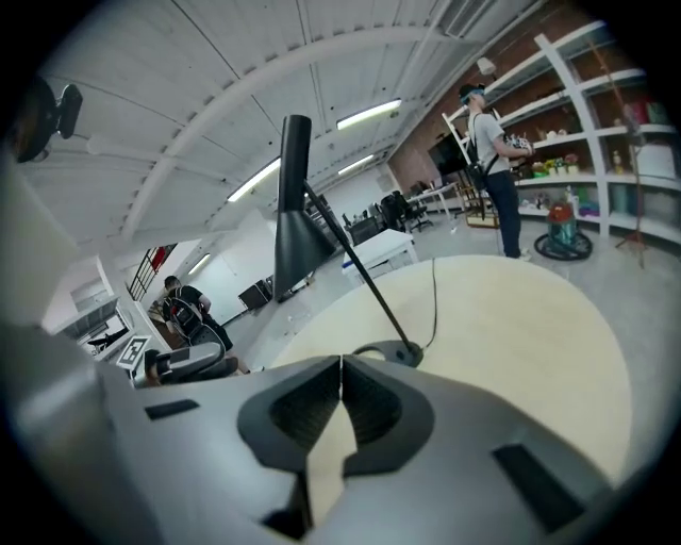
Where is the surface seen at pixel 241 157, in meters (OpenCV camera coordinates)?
(-1.605, -1.899, 1.927)

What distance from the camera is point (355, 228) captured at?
2513 millimetres

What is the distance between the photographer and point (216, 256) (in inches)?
161.06

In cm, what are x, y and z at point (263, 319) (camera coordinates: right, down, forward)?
(-205.0, 110.4, 382.3)

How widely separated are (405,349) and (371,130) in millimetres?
4693

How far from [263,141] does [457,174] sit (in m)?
3.81

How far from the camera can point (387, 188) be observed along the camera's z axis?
4.52m

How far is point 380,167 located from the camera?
440.5 cm

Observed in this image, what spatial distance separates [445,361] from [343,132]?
4.00m

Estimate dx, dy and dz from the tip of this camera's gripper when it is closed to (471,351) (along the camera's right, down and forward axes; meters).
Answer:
(0.265, 0.096, 0.145)

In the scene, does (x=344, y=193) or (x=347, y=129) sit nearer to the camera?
(x=347, y=129)

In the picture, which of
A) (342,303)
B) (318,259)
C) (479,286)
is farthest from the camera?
(342,303)

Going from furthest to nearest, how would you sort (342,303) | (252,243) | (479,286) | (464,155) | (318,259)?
1. (252,243)
2. (464,155)
3. (342,303)
4. (479,286)
5. (318,259)

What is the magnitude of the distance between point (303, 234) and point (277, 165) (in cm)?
273.7

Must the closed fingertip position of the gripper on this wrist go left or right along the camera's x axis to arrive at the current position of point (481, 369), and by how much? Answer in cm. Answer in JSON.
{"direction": "right", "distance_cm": 25.8}

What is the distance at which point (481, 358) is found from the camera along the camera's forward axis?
0.748 feet

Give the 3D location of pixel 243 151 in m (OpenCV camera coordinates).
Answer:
(-1.524, -1.923, 1.847)

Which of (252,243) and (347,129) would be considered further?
(252,243)

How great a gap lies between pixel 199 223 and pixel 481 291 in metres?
4.55

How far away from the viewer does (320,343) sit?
1.896ft

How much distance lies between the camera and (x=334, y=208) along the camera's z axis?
459.2cm

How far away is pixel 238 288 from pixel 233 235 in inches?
61.91

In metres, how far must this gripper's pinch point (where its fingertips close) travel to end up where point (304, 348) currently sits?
0.56

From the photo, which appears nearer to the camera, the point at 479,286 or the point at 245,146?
the point at 479,286

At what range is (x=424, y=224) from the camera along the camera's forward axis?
3683 millimetres

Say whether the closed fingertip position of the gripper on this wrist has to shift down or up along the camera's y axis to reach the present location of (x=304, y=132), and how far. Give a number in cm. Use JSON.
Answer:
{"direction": "up", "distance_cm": 26.4}

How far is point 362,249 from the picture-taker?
1562mm
